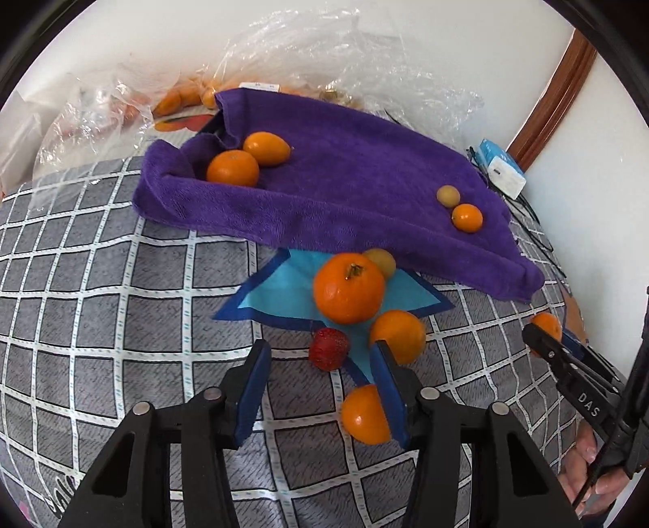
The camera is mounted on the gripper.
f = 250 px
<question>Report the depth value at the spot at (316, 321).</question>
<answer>Approximately 148 millimetres</answer>
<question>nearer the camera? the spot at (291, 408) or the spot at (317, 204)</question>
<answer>The spot at (291, 408)</answer>
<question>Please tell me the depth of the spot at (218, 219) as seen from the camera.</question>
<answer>Approximately 148 millimetres</answer>
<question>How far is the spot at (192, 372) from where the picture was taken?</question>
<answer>Approximately 112 millimetres</answer>
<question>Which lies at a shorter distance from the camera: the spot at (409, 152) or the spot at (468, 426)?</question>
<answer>The spot at (468, 426)</answer>
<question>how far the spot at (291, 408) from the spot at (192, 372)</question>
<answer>Approximately 55 millimetres</answer>
